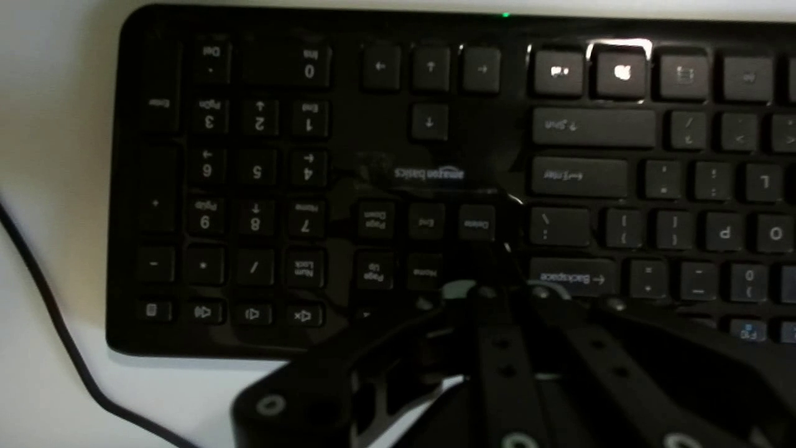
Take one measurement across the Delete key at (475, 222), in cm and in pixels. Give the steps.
Actual size ≈ 1.4 cm
Edges: (458, 222), (494, 223)
Apparent size = √((494 - 458)² + (223 - 222)²) = 36 px
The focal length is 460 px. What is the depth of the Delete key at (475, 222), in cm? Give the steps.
Distance from the camera = focal length × actual size / apparent size = 460 × 1.4 / 36 = 17.9 cm
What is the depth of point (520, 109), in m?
0.174
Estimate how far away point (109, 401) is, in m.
0.199
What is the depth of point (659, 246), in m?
0.172
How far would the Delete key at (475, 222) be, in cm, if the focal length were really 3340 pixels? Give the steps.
Distance from the camera = focal length × actual size / apparent size = 3340 × 1.4 / 36 = 129.9 cm
